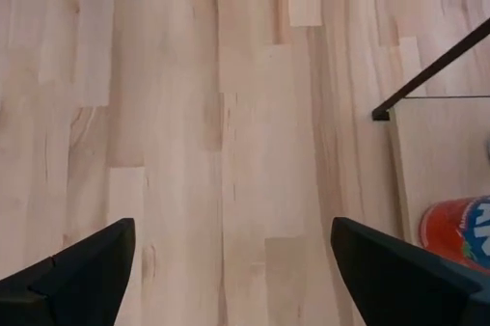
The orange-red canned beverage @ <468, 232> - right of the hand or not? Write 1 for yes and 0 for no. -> 1
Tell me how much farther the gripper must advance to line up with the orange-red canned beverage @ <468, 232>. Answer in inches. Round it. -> Along where the gripper points, the separation between its tips and the orange-red canned beverage @ <468, 232> is 5 in.
